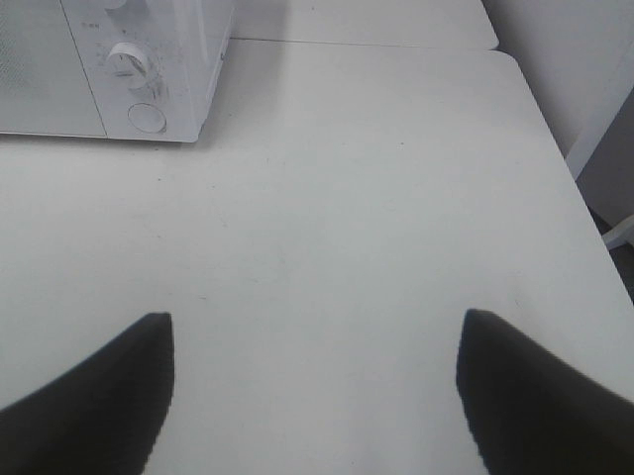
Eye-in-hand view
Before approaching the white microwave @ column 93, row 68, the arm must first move 7.7 inches left and 1.5 inches up.
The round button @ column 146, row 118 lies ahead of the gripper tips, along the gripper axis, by 15.9 inches.
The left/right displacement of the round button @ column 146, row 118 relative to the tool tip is 6.4 inches left.
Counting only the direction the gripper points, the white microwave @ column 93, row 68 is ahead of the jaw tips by 14.9 inches.
